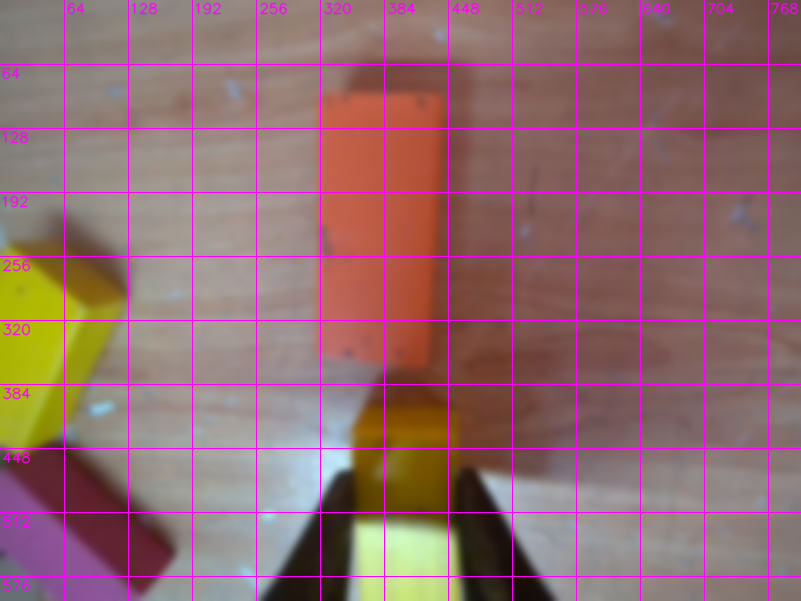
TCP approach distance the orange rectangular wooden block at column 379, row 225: 0.7 inches
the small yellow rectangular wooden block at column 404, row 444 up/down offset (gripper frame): 0.7 inches up
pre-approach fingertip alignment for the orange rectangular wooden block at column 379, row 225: 0.3 inches left; 2.6 inches up
